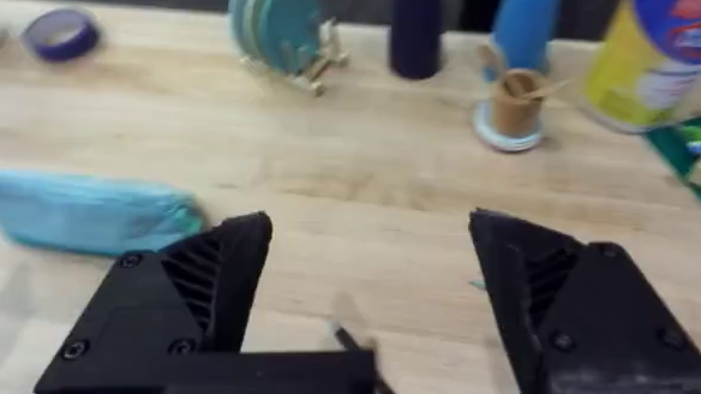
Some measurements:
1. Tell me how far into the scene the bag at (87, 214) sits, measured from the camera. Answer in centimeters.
43.1 centimeters
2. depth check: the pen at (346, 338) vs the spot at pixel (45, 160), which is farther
The spot at pixel (45, 160)
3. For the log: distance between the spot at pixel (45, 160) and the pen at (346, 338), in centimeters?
44.3 centimeters
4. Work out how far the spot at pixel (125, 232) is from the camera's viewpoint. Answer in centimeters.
44.5 centimeters
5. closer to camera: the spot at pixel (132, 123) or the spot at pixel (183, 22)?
The spot at pixel (132, 123)
